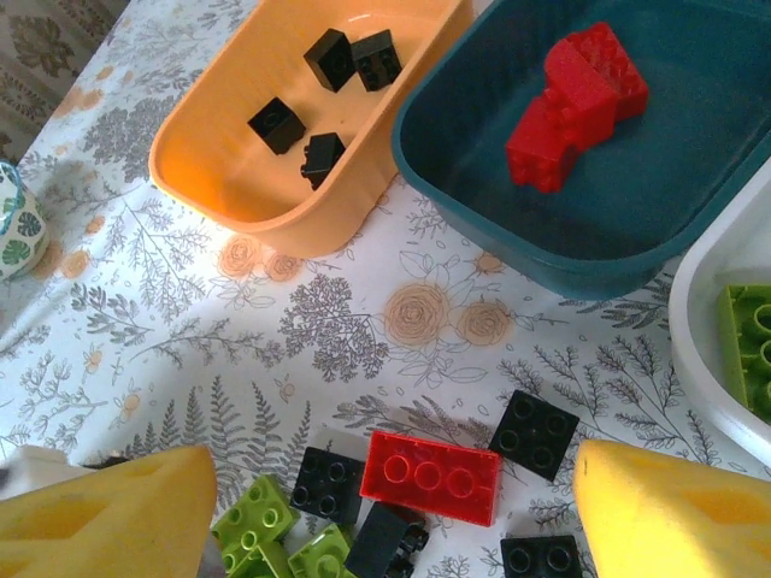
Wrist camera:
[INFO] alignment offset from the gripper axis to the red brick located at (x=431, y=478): 2.0cm to the right and 10.4cm down
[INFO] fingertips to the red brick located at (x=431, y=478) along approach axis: 9.4cm
